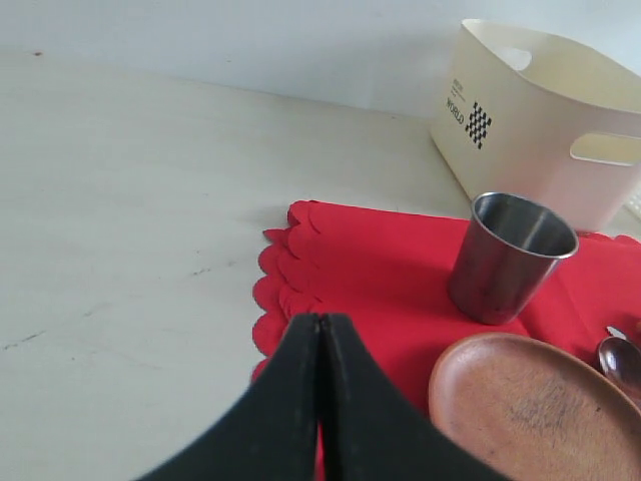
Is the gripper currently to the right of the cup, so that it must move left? No
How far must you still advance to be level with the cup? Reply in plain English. Looks like 199 millimeters.
